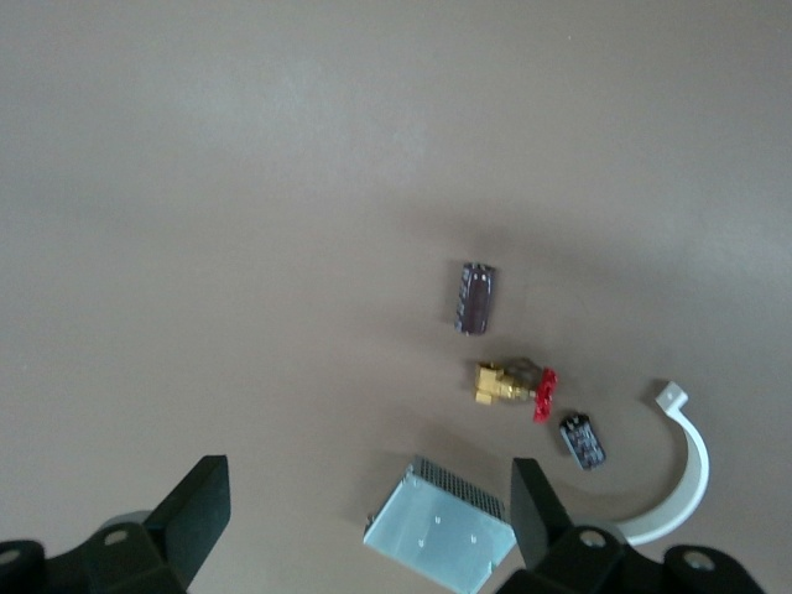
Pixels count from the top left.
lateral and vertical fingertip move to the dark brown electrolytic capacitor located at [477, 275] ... Right: 0.08m and up: 0.06m
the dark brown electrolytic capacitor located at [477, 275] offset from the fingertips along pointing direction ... 0.27m
